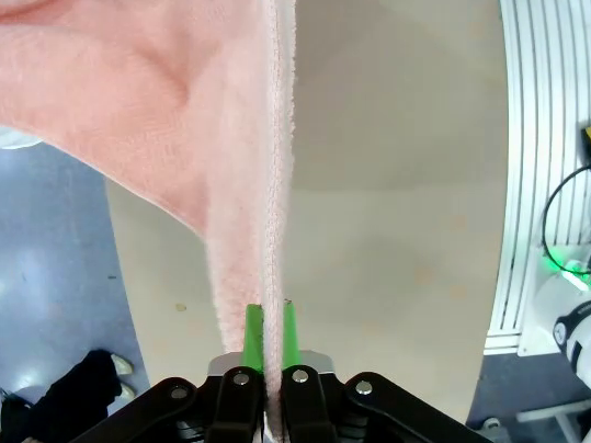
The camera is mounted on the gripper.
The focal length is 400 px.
<question>Tell me the distance between the camera and the surface at <571, 442>. Give it in metres.</question>
<answer>1.42 meters</answer>
<question>Tell me the distance between the camera and the surface at <18, 365>. Give it in metres.</question>
<answer>2.02 meters</answer>
<question>Tell me the distance between the camera and the surface at <374, 303>. Give it in metres.</question>
<answer>0.58 meters</answer>
